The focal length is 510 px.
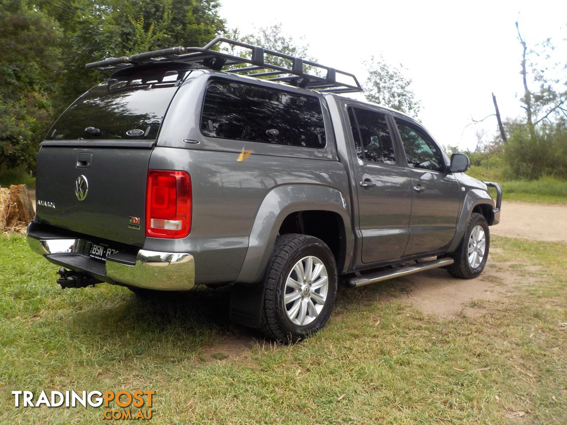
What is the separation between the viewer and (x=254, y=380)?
3115mm

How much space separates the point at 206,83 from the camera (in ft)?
10.9

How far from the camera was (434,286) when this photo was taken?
5.76 metres

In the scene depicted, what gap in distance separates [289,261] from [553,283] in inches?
155

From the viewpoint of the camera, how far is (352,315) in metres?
4.47

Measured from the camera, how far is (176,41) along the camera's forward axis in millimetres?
14047

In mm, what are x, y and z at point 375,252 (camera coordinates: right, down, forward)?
(817, 354, 4543)

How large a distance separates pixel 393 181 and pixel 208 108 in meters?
2.06

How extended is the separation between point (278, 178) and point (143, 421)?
1.75m

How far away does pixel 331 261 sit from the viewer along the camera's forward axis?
4.01 meters

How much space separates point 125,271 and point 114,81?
167 cm

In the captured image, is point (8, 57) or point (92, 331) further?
point (8, 57)

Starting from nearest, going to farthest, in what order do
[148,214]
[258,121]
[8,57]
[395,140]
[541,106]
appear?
[148,214] < [258,121] < [395,140] < [8,57] < [541,106]

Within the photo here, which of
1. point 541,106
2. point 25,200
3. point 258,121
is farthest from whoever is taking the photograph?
point 541,106

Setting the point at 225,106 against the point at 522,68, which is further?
the point at 522,68

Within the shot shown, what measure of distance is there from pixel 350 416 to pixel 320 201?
1621 mm

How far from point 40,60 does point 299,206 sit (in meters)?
14.3

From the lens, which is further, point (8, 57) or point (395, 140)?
point (8, 57)

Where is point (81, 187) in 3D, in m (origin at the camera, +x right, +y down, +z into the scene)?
(-1.36, -0.17, 3.44)

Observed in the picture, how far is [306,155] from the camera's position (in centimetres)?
390

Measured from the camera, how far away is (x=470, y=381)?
3.21m

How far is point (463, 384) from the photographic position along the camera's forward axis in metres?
3.17

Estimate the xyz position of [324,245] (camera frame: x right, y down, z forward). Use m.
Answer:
(0.31, 0.25, 3.92)
